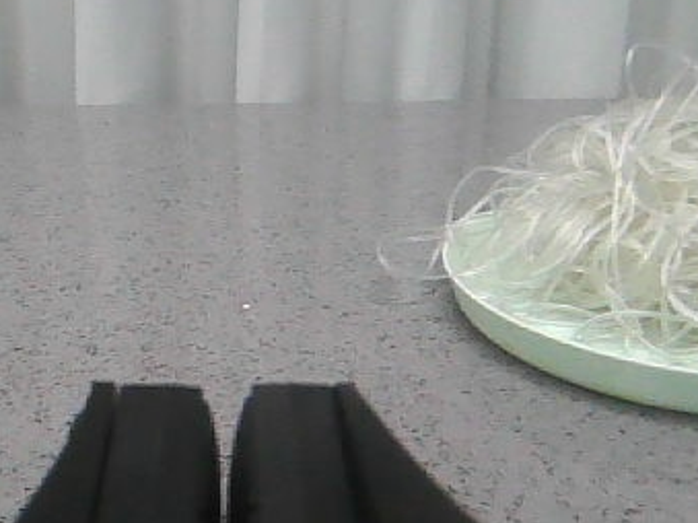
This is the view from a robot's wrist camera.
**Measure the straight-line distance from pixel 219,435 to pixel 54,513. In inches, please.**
9.1

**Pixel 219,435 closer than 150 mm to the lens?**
no

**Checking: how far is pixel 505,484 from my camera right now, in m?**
0.309

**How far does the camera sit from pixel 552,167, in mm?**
423

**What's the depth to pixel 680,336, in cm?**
37.2

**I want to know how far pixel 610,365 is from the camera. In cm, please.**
34.6

